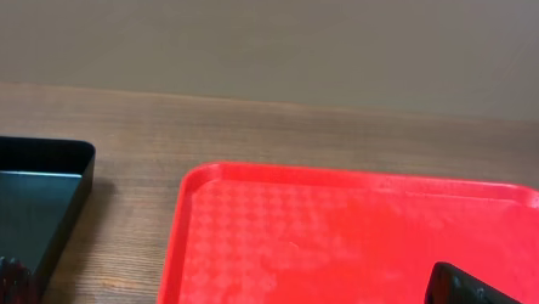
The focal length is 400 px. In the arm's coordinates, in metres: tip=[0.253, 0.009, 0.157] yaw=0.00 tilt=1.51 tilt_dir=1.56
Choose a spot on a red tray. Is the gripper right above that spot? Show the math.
Red tray: at (307, 247)
Going straight down, the gripper lands: below the picture
Offset right in the picture ≈ 0.083 m
Offset up in the picture ≈ 0.192 m
Picture right, in the arm's axes = (cos(yaw), sin(yaw)) = (cos(0.00), sin(0.00)) = (1.000, 0.000)
Picture up, in the arm's axes = (-sin(yaw), cos(yaw)) = (0.000, 1.000)
Move = offset right × picture right + offset up × picture up = 0.083 × (1.000, 0.000) + 0.192 × (0.000, 1.000) = (0.083, 0.192) m
Goal = tip + move = (0.253, 0.009) + (0.083, 0.192) = (0.336, 0.201) m
Distance to move = √(0.083² + 0.192²) = 0.209 m
Lined up (within 0.02 m)? 0.209 ≥ 0.02, so no
